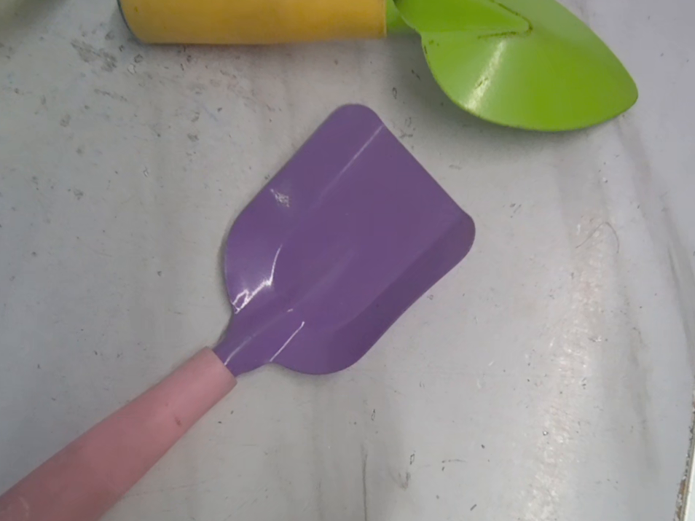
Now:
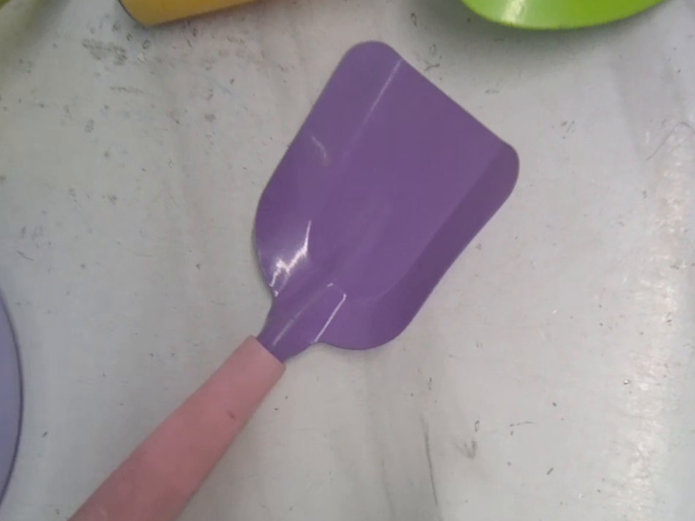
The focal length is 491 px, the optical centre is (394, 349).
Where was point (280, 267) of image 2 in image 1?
[245, 286]
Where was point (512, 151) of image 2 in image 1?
[470, 220]
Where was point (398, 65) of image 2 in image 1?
[380, 129]
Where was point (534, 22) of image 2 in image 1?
[496, 117]
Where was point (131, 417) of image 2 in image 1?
[63, 414]
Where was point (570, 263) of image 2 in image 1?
[507, 323]
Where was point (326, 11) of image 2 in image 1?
[316, 67]
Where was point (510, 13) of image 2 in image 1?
[477, 106]
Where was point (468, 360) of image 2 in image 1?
[410, 397]
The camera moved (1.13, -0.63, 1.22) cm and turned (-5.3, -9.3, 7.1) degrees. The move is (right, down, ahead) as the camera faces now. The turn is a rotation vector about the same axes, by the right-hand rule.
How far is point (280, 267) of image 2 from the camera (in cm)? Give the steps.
Same point in image 1: (245, 286)
Lens distortion: small
Corrected for the turn = (245, 286) rotated by (5.3, 9.3, -7.1) degrees = (318, 256)
Shift in x = 318 - 280 = 38 px
Pixels from centre = 318 - 394 = -76 px
Depth = (focal length * move right - pixels from centre * move ahead) / shift = (491 * 1.13 - (-76) * 1.22) / 38 = (554.83 - (-92.72)) / 38 = 647.55 / 38 = 17.0 cm
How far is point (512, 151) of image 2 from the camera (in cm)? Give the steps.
Same point in image 1: (470, 220)
Lens distortion: small, but non-square pixels can throw off triangulation
Depth by eye: about 17.1 cm
